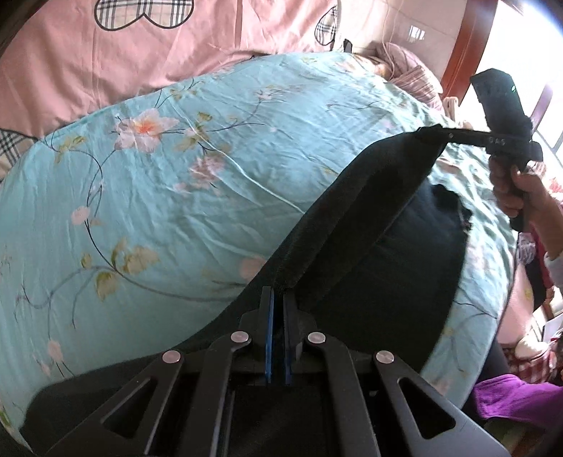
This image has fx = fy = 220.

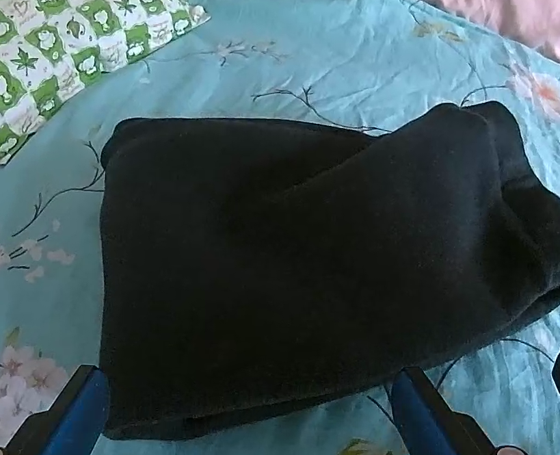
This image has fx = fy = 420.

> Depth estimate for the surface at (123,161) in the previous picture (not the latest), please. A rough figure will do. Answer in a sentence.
I'd say 249 millimeters.
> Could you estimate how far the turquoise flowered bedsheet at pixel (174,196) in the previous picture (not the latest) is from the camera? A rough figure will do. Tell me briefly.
About 235 millimeters.
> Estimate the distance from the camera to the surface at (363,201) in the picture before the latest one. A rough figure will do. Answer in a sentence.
I'd say 154 millimeters.
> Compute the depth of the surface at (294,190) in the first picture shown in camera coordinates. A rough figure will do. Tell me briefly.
Roughly 245 millimeters from the viewpoint.
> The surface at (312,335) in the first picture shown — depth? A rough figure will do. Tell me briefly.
Roughly 76 millimeters from the viewpoint.
